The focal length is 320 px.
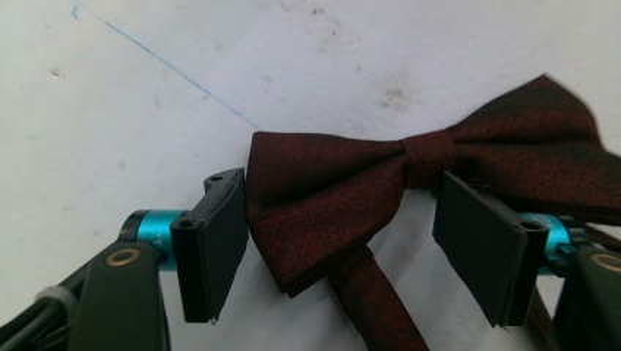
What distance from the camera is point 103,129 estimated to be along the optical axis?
0.431 feet

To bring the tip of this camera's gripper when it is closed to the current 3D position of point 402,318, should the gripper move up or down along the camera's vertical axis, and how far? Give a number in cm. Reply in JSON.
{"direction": "down", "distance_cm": 3.0}

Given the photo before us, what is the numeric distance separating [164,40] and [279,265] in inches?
4.66

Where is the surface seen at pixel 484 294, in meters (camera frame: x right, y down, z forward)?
(0.039, 0.027, 0.072)

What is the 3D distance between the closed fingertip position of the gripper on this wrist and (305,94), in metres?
0.046

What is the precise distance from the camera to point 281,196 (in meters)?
0.096

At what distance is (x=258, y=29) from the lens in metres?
0.143

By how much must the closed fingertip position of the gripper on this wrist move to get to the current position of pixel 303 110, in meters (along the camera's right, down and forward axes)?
(-0.012, -0.034, 0.016)

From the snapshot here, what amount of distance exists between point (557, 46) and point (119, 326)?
17.5cm

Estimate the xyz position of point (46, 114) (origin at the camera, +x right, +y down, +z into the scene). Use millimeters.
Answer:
(-113, -26, 135)

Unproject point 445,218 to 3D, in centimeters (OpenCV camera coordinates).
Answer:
(3.8, 1.2, 8.9)

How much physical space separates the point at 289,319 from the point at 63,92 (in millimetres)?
135

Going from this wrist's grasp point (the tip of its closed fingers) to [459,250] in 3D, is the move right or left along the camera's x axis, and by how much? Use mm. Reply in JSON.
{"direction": "right", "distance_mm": 29}

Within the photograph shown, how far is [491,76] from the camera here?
0.130m

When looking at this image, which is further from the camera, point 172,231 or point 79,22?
point 79,22

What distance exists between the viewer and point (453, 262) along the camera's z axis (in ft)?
0.278

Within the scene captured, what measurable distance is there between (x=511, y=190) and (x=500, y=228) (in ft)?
0.085

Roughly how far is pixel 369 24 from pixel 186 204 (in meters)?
0.109

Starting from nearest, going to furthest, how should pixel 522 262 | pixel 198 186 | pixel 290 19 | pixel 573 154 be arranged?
pixel 522 262, pixel 573 154, pixel 198 186, pixel 290 19

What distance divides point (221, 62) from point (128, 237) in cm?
9.2

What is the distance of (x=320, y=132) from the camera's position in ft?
0.413

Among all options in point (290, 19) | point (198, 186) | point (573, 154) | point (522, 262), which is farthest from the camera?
point (290, 19)

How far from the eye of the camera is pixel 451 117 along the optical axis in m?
0.125

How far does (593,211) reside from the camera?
84 millimetres

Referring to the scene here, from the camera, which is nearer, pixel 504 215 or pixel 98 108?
pixel 504 215

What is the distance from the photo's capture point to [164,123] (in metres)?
0.131

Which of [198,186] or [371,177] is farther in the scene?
[198,186]
